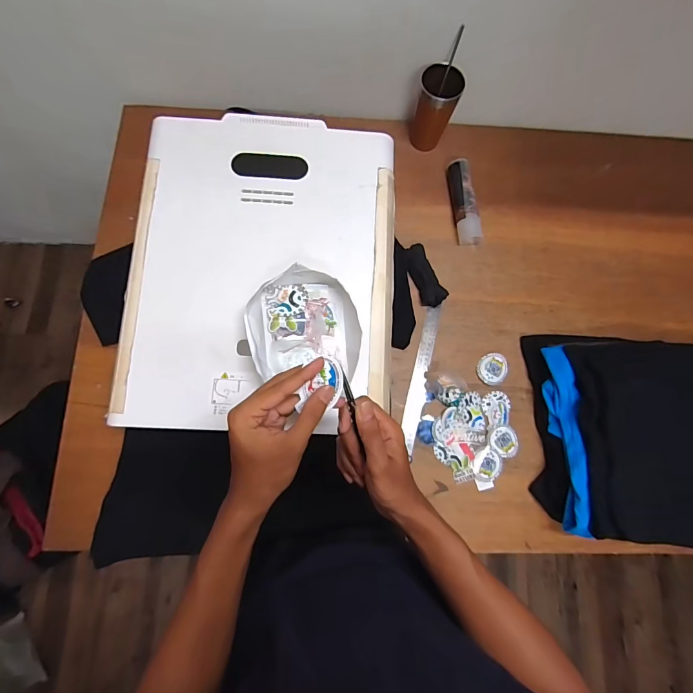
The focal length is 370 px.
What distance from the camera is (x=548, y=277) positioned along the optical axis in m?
0.78

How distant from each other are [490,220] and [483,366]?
321 millimetres

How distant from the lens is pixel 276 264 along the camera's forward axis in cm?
58.5

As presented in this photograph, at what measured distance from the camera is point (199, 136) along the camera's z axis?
0.61 metres

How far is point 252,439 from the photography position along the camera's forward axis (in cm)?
33.8

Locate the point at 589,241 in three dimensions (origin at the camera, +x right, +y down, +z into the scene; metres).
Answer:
(0.502, -0.217, 0.774)

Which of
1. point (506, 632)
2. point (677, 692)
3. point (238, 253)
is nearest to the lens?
point (506, 632)

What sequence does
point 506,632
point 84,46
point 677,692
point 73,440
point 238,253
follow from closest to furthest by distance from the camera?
point 506,632 → point 238,253 → point 73,440 → point 677,692 → point 84,46

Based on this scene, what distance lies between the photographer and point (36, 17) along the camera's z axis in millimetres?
1434

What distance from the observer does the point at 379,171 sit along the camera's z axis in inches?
24.41

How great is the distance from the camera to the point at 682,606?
1.37 m

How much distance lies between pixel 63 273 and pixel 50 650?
139.4 cm

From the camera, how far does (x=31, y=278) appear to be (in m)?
1.57

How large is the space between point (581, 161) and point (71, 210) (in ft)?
6.33

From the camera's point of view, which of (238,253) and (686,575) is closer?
(238,253)

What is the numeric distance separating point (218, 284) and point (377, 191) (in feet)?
0.97

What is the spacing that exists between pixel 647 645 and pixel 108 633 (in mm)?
1922

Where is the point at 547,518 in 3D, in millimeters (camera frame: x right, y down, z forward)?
(369, 316, 687)

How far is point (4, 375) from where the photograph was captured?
4.758ft

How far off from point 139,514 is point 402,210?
0.74 m

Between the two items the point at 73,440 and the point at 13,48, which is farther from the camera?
the point at 13,48

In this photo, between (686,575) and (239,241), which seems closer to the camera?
(239,241)

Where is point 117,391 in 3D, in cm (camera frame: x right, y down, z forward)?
(-33.3, 6.6, 54.4)
